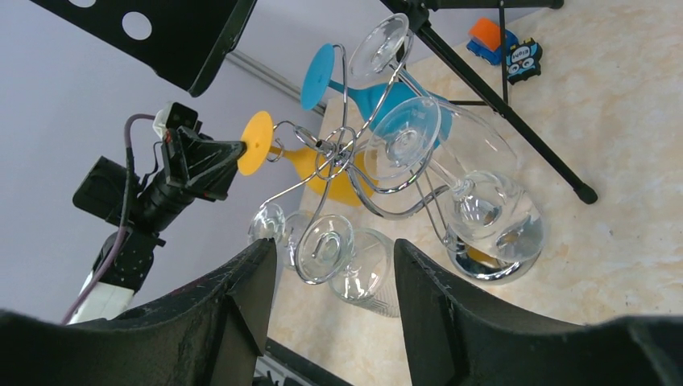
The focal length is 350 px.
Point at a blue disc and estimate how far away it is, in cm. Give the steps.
Pixel: (319, 74)
Edges: (307, 109), (329, 43)
Span in pixels = √((329 − 307)² + (109 − 43)²) = 70 px
Real span ≈ 7.3 cm
Distance = focal length × real span ÷ span in pixels = 350 × 7.3 ÷ 70 = 36.5 cm
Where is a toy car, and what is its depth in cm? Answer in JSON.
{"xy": [523, 59], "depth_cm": 57.0}
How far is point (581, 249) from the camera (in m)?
0.43
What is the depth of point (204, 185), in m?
0.42
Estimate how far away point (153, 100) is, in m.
0.81
